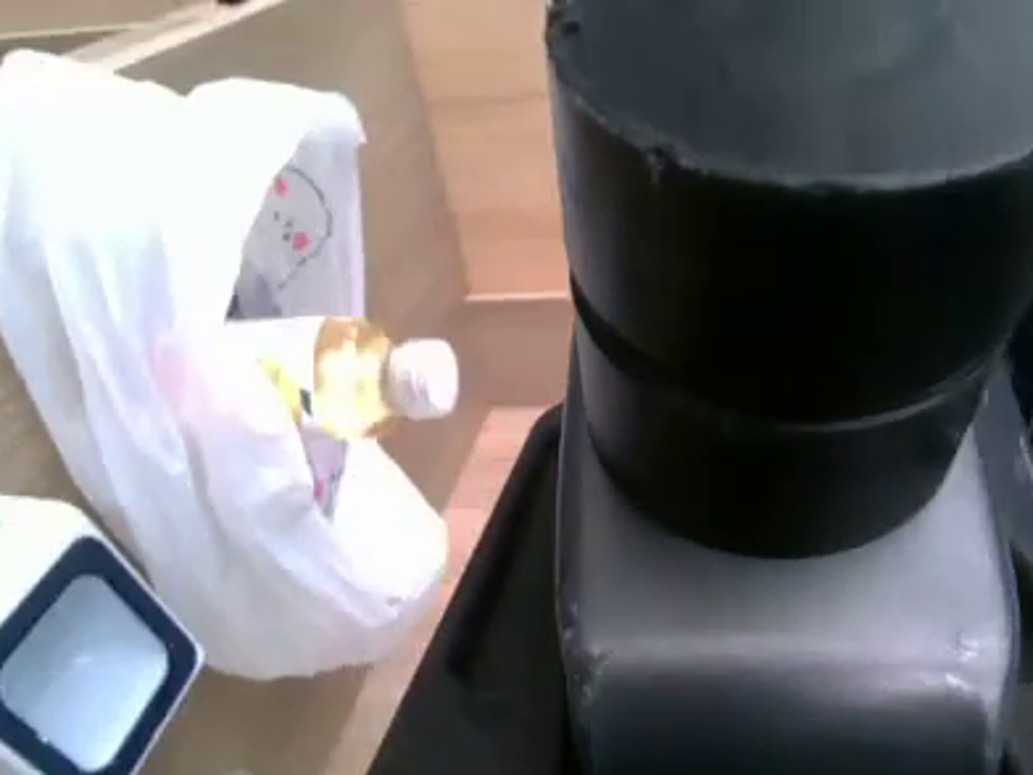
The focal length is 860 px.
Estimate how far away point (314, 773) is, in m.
0.64
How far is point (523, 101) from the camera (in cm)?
81.6
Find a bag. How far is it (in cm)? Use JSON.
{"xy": [151, 206], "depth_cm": 35.0}
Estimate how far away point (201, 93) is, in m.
0.40
